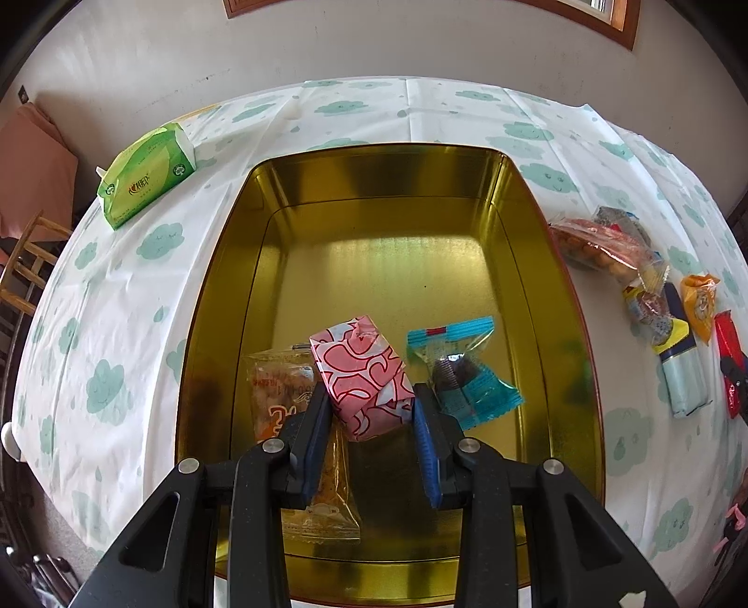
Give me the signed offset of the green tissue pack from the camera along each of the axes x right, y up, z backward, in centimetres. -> [-24.1, 17.7, -22.3]
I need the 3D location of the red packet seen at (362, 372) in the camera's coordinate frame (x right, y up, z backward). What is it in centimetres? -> [-0.4, -2.2, -11.4]
